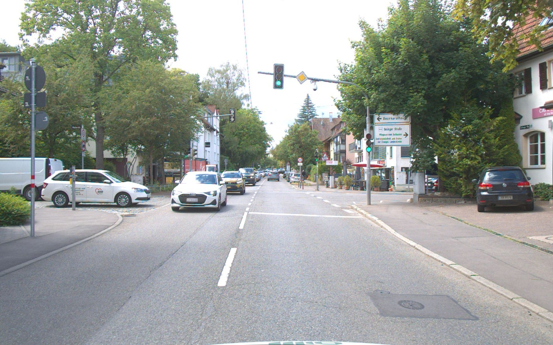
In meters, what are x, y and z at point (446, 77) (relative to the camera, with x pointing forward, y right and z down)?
(19.09, 6.80, -3.61)

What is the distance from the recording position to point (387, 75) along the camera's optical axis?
824 inches

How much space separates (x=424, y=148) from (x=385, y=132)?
82.8 inches

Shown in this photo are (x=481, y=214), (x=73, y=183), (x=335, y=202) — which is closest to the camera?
(x=481, y=214)

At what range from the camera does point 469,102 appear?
20.6 meters

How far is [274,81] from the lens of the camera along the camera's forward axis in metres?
20.6

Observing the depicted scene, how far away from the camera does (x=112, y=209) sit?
18.2m

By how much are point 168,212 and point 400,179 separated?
2375cm

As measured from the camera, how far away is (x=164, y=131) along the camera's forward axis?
2814cm

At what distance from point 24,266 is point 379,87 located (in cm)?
1838

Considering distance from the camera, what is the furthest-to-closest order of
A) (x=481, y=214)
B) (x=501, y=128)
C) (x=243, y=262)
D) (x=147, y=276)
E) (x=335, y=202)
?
(x=335, y=202)
(x=501, y=128)
(x=481, y=214)
(x=243, y=262)
(x=147, y=276)

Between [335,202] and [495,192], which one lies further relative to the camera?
[335,202]

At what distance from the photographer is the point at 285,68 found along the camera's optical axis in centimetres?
2055

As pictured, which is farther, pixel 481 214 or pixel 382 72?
pixel 382 72

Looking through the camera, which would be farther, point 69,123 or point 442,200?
point 69,123

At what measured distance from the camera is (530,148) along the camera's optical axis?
67.4 ft

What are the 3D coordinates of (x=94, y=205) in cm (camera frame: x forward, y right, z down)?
(2010, -809, 146)

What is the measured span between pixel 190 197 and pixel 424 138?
11.7m

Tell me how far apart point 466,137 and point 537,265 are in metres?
13.5

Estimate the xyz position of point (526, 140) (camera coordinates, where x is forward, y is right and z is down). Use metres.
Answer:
(20.58, 10.85, -1.25)

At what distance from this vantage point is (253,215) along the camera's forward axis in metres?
16.0

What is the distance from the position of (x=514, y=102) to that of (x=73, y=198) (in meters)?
19.5

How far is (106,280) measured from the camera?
264 inches
